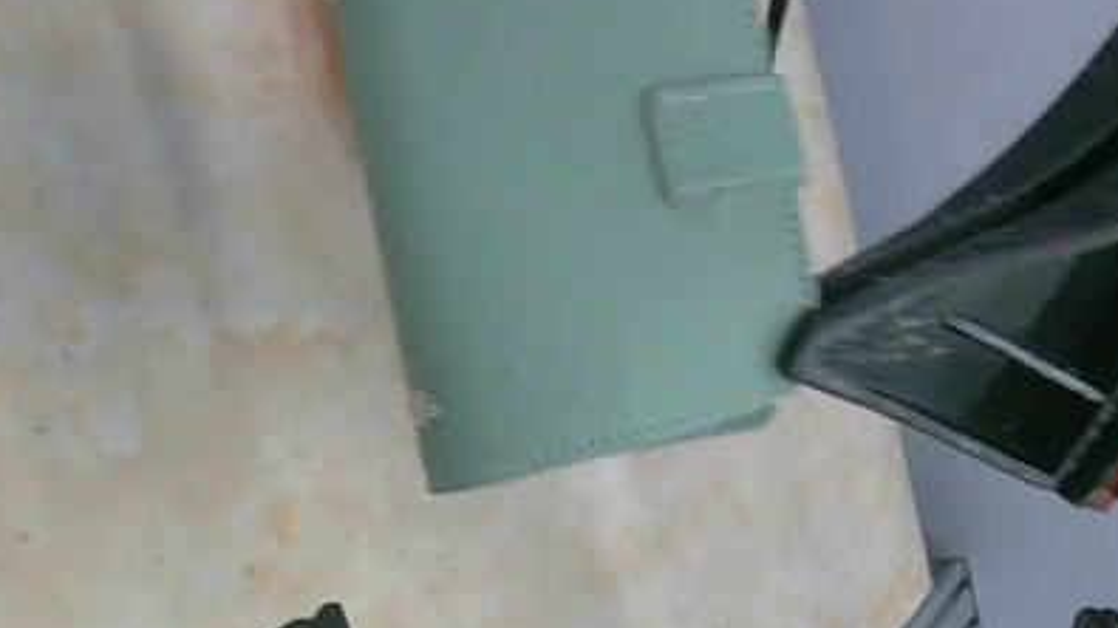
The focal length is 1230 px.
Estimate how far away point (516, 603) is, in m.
0.433
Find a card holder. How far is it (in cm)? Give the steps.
Position in the image: (573, 111)
Edges: (370, 191), (791, 105)
Apparent span = √((791 − 370)² + (191 − 105)²) = 430 px
Physical span ≈ 7.7 cm
Depth = focal length × physical span / apparent span = 1230 × 7.7 / 430 = 22.0 cm
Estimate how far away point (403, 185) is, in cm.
20.3
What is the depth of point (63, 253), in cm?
29.6
